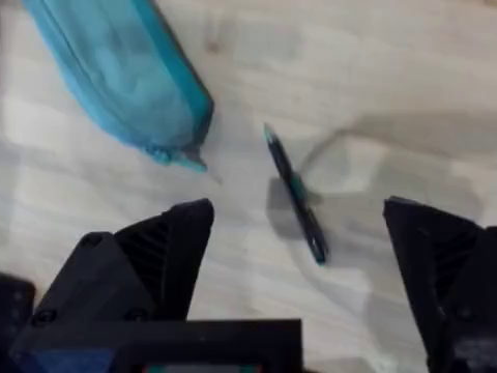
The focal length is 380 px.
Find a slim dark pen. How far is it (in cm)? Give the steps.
Location: (313, 231)
Edge pixels: (268, 125), (325, 262)
Size in pixels = √((325 − 268)² + (262 − 125)²) = 148 px
True size ≈ 14.2 cm
Depth = focal length × true size / size in pixels = 380 × 14.2 / 148 = 36.5 cm
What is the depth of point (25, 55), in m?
0.390
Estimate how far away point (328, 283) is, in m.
0.372
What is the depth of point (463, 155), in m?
0.340
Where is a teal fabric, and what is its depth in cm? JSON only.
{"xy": [133, 83], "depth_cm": 30.4}
